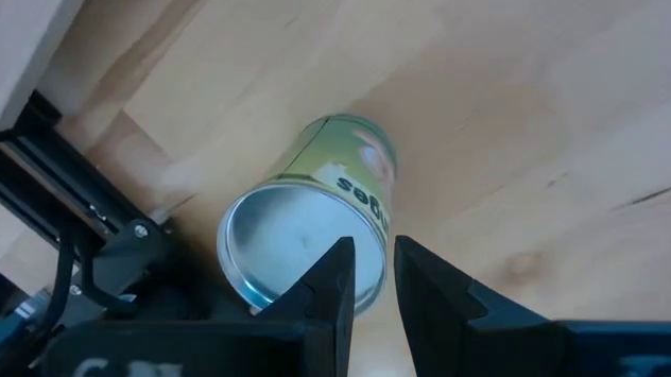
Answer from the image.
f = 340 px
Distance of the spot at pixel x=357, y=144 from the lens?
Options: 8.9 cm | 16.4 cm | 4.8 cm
16.4 cm
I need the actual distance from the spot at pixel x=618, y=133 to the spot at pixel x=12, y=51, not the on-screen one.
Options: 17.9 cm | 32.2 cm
32.2 cm
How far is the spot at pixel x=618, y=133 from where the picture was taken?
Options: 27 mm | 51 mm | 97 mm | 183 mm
183 mm
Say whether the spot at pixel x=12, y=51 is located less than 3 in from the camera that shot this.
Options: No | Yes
No
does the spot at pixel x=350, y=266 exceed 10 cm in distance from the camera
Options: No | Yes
No
